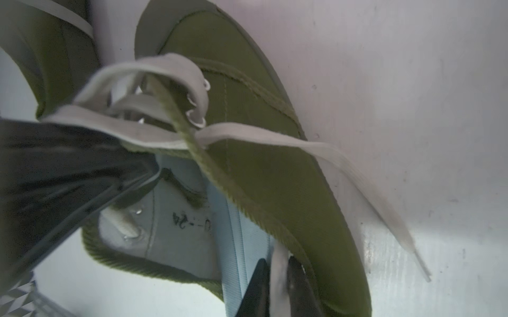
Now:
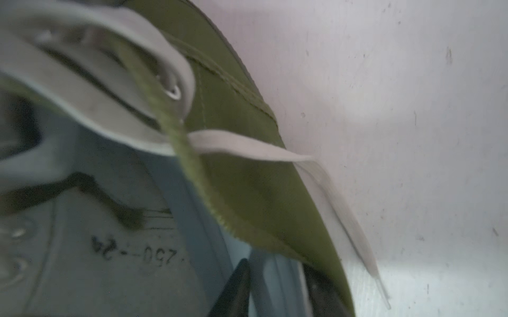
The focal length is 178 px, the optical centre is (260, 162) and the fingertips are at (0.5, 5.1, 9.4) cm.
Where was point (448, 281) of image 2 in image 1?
[491, 246]
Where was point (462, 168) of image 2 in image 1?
out of view
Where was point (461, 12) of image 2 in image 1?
out of view
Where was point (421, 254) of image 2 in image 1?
[453, 218]
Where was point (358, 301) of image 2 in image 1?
[387, 263]
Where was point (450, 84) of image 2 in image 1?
out of view
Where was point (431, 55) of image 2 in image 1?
out of view
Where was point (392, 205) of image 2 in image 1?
[415, 167]
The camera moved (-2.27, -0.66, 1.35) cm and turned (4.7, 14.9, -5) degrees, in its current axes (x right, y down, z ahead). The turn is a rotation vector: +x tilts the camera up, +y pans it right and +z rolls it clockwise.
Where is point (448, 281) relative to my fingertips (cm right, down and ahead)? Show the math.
Same point in image 1: (491, 246)
Lens distortion: small
Corrected for the turn = (491, 246) rotated by (-4.7, -14.9, 5) degrees = (396, 257)
Parallax in x = 396 - 448 = -52 px
Pixels from centre = 396 - 260 = 136 px
Depth = (focal length * move right - pixels from centre * move ahead) / parallax = (178 * (-2.27) - 136 * 1.35) / (-52) = (-404.06 - 183.6) / (-52) = -587.66 / (-52) = 11.3 cm
Right of the camera ~ 12.0 cm
Down from the camera ~ 7.1 cm
From the fingertips = (right, down, depth) - fingertips = (12.0, 7.1, 11.3) - (0.5, 5.1, 9.4) = (11.5, 2.0, 1.9) cm
Between the fingers? no
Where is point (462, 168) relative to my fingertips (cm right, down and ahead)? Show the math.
Same point in image 1: out of view, so can't triangulate
Depth ~ 11.4 cm
Right of the camera = (x - centre x) * depth / focal length = (462 - 260) * 11.4 / 178 = 12.9 cm
Down from the camera = (y - centre y) * depth / focal length = (168 - 162) * 11.4 / 178 = 0.4 cm
From the fingertips = (right, down, depth) - fingertips = (12.9, 0.4, 11.4) - (0.5, 5.1, 9.4) = (12.4, -4.7, 2.0) cm
Between the fingers? no
